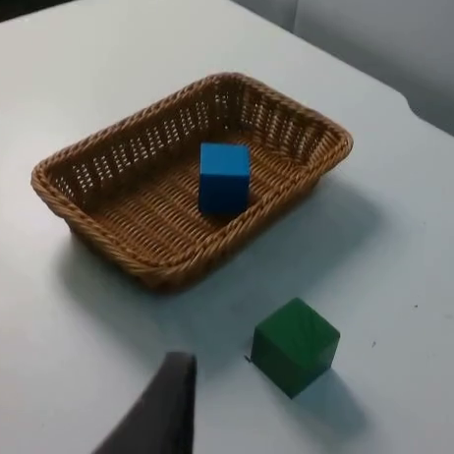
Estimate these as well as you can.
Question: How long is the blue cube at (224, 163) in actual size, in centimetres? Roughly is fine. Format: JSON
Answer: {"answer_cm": 7}

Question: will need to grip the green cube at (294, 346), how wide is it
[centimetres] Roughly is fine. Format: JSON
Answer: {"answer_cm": 7}

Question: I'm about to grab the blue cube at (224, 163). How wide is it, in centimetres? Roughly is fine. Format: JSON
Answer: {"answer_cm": 5}

